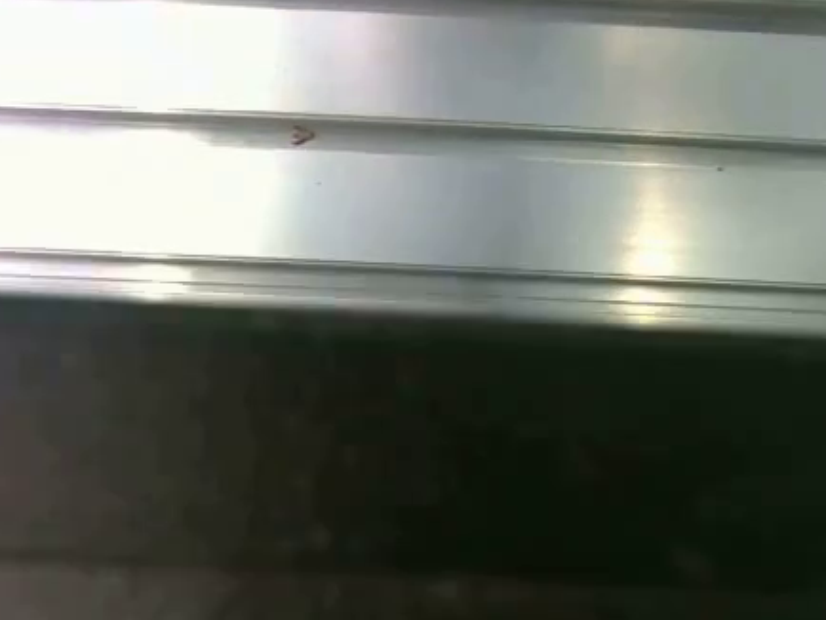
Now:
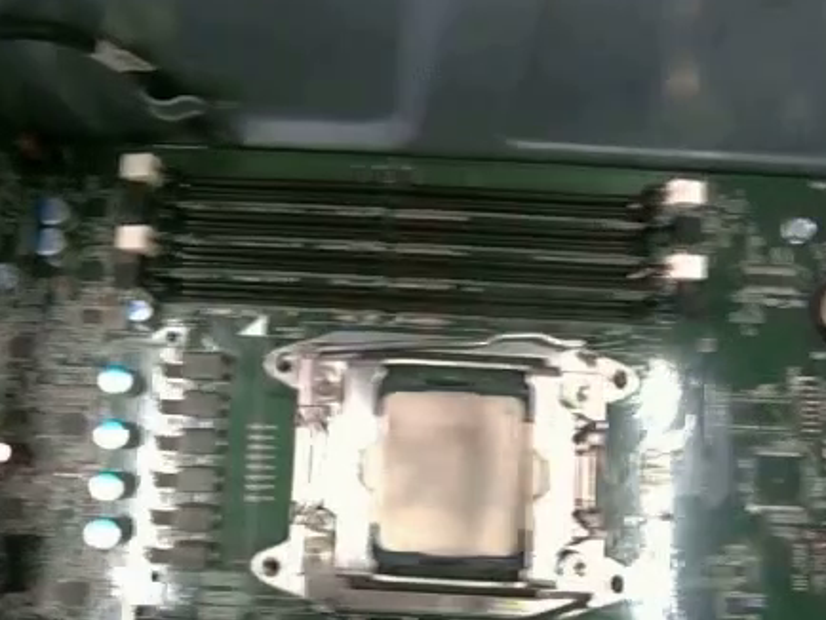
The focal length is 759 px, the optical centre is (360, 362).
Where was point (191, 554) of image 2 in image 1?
out of view
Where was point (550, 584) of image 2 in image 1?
out of view
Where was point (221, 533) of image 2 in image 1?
out of view
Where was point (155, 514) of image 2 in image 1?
out of view
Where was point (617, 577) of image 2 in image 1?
out of view
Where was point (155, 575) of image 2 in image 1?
out of view
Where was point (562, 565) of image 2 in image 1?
out of view
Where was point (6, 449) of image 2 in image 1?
out of view
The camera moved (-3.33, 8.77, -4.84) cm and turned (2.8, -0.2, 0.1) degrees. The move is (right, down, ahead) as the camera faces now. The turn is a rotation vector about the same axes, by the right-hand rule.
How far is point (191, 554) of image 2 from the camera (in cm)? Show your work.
Same point in image 1: out of view, so can't triangulate
Depth ≈ 20.2 cm
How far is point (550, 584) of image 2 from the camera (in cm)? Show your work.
Same point in image 1: out of view, so can't triangulate
Depth ≈ 20.1 cm
